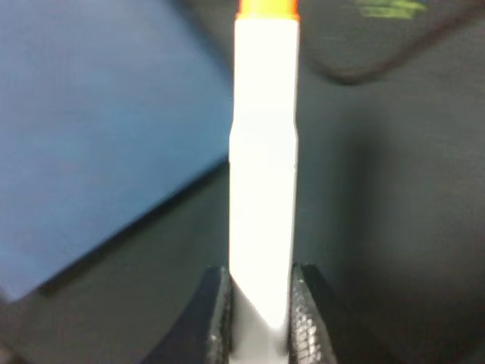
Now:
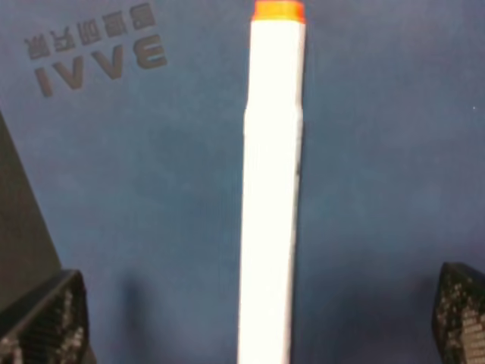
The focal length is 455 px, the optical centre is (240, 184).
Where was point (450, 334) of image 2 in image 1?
on the gripper
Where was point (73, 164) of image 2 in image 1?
out of view
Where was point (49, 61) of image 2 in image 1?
out of view
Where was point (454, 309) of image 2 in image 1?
on the gripper
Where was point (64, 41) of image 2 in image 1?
out of view
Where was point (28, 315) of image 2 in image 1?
on the gripper
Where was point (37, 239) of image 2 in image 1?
out of view
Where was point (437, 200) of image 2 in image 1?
out of view
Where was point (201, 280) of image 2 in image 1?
out of view
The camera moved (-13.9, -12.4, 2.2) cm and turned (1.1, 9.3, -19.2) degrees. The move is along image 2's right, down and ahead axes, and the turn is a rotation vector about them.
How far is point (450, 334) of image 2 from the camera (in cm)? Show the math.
Match in image 1: it moves with the camera, so can't triangulate
Depth by eye ≈ 12.1 cm
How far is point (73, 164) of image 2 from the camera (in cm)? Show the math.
Match in image 1: out of view, so can't triangulate
Depth by eye ≈ 15.2 cm
